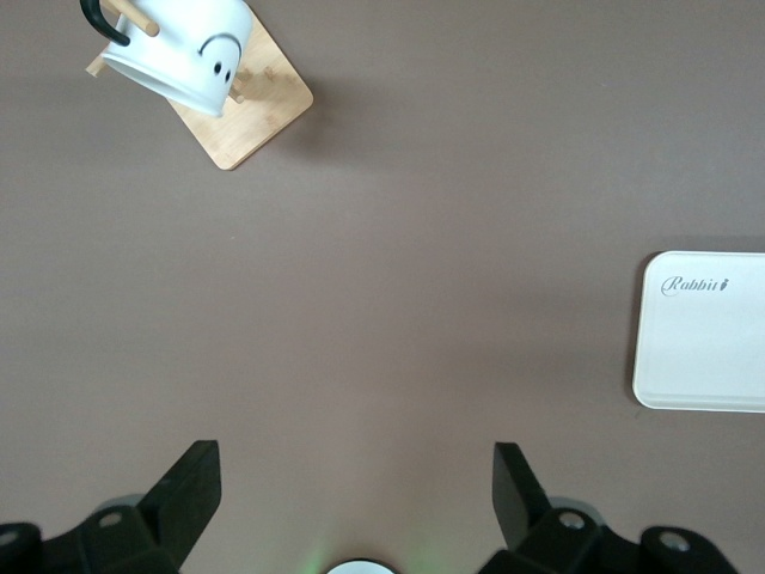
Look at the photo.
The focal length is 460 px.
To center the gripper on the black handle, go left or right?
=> I'd say left.
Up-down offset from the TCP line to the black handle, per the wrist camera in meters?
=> Approximately 0.229 metres up.
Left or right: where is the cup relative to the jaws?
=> Looks like left.
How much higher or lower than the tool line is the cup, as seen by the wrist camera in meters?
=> 0.217 metres up in the wrist view.
